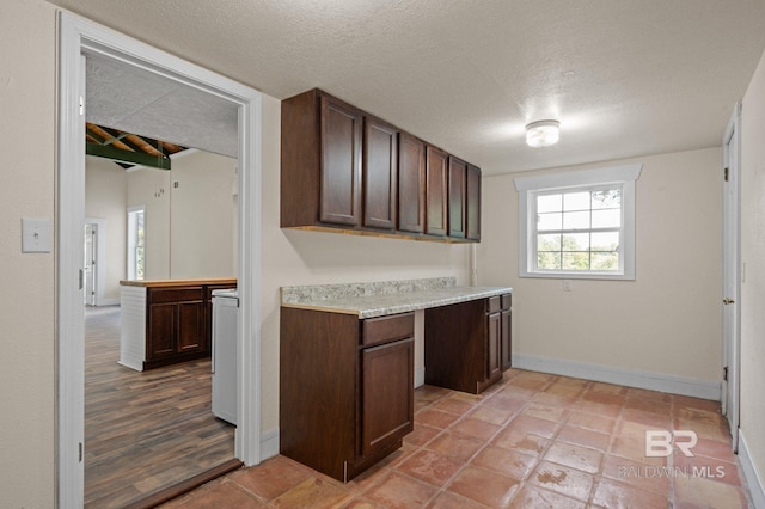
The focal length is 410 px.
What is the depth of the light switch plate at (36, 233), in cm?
165.1
